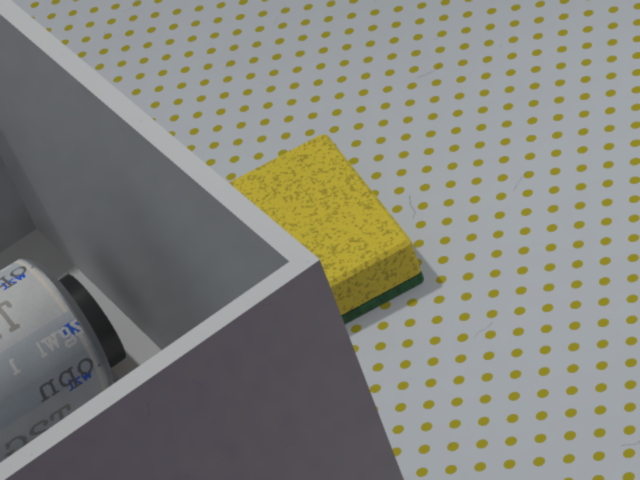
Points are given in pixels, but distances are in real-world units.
dist the spot at pixel (114,80) to the spot at pixel (329,208):
0.23 metres
measured depth of the sponge @ (336,224):
1.19 metres
the spot at pixel (114,80) depth from viewpoint:
1.37 metres
estimated 3D distance, the spot at pixel (61,268) to the sponge @ (336,224):
0.17 metres
the spot at pixel (6,204) distance from viewpoint:
1.27 metres
